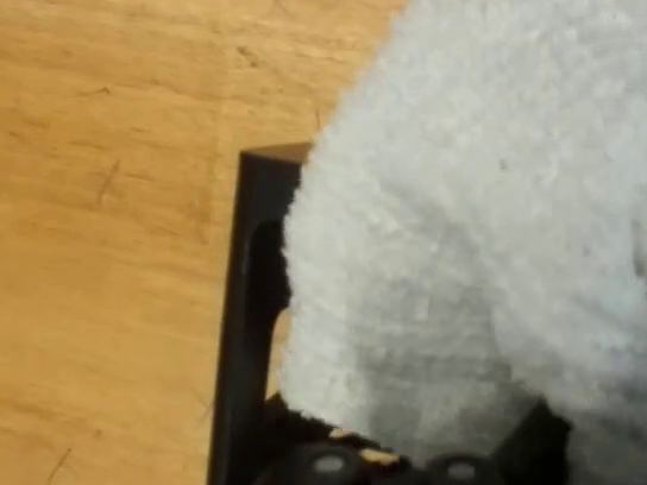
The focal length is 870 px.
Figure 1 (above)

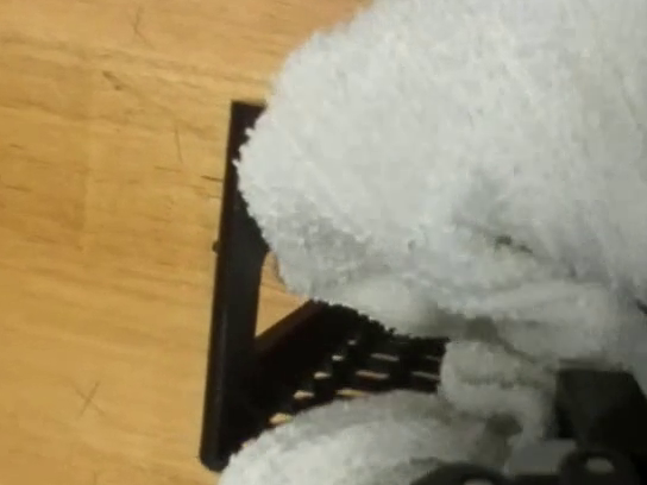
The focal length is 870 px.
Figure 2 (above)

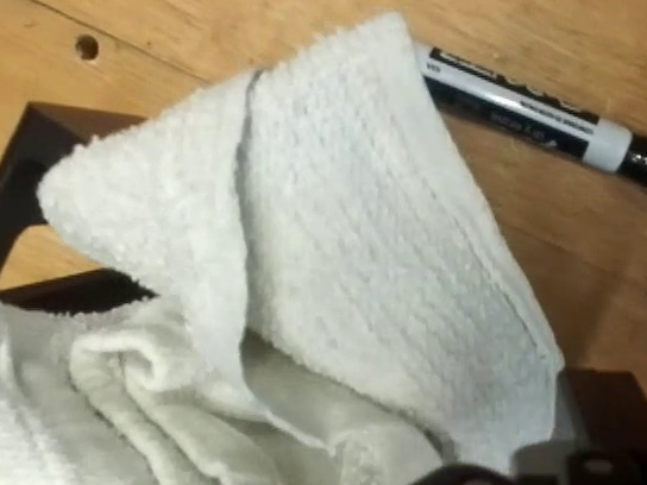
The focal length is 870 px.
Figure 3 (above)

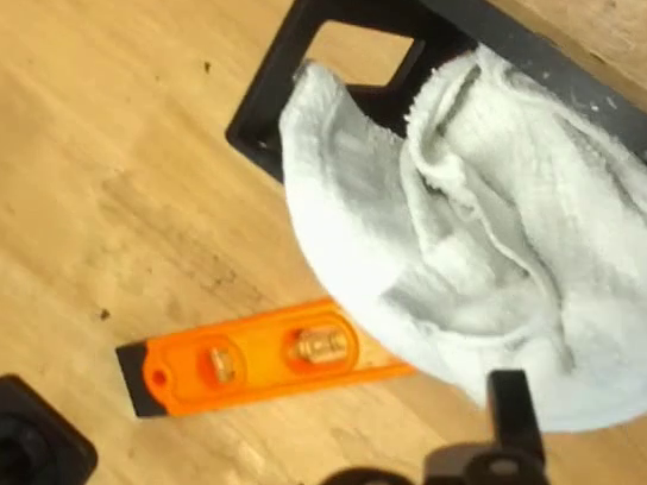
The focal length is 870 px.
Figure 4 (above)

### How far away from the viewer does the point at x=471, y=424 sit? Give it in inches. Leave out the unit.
15.6

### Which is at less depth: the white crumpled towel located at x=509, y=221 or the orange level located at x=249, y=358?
white crumpled towel

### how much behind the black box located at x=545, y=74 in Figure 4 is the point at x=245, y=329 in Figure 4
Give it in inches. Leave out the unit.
7.6

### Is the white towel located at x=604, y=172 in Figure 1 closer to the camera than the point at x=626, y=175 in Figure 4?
Yes

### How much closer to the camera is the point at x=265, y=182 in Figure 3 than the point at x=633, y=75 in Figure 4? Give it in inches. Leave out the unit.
6.1

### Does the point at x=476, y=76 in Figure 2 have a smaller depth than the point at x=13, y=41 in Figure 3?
Yes

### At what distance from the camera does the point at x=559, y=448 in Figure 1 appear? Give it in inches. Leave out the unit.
5.0

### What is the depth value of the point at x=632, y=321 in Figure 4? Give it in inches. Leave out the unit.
8.7

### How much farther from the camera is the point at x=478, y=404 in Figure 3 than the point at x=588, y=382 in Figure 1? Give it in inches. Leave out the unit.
2.8

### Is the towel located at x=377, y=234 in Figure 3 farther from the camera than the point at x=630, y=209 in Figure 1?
Yes

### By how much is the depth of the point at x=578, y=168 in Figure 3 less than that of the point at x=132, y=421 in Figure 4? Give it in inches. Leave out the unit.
6.5

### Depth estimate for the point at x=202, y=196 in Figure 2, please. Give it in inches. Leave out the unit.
12.8

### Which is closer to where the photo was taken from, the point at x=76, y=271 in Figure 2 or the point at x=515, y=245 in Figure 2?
point at x=515, y=245 in Figure 2

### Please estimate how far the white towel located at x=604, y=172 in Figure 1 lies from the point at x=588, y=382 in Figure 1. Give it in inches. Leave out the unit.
1.3

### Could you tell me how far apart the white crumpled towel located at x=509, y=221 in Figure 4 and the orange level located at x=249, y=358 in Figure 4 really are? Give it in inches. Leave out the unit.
8.0

